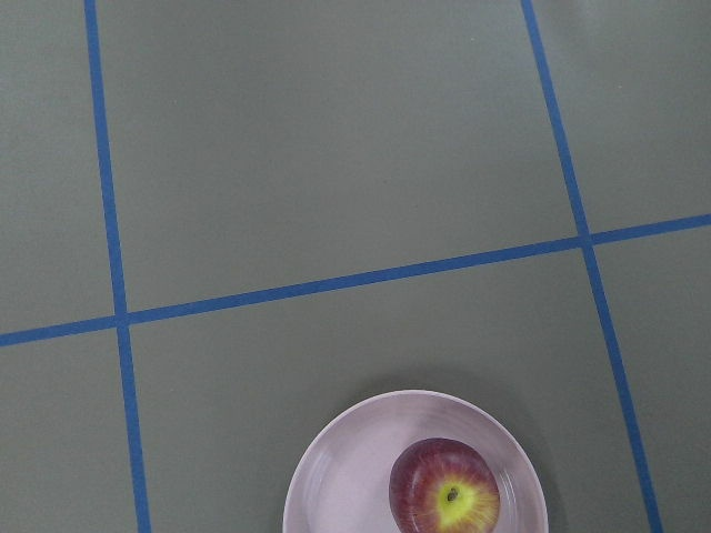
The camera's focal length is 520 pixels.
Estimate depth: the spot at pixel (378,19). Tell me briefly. Looks like 48.0 centimeters.
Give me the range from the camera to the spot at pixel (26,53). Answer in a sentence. That's 46.6 centimeters.
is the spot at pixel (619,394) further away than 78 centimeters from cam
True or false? False
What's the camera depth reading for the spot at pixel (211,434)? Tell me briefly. Looks like 41.9 centimeters.
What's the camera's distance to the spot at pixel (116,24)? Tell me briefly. 47.2 centimeters.
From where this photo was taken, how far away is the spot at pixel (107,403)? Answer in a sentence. It's roughly 42.0 centimeters from the lens.
